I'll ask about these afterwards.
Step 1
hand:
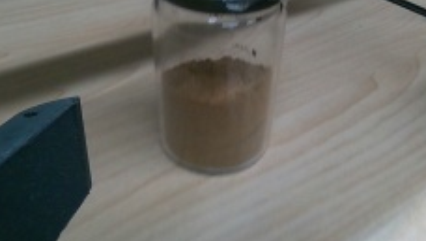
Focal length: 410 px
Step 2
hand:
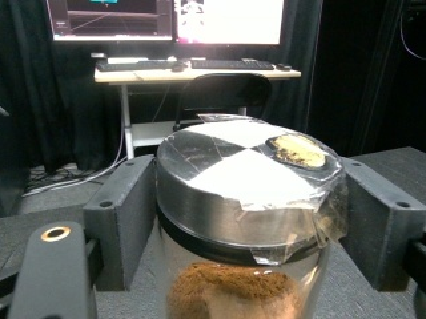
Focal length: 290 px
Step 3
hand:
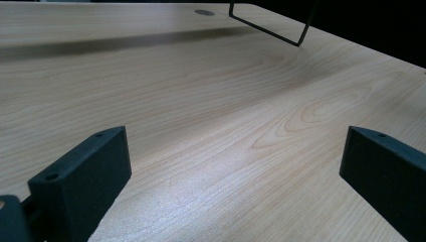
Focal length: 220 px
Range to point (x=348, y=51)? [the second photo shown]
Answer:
128.4 centimeters
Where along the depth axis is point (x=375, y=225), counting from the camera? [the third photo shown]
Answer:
12.1 centimeters
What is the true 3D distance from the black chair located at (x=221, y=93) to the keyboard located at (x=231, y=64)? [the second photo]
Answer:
41.0 centimeters
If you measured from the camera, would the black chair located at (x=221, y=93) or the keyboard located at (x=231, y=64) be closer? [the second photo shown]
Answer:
the black chair
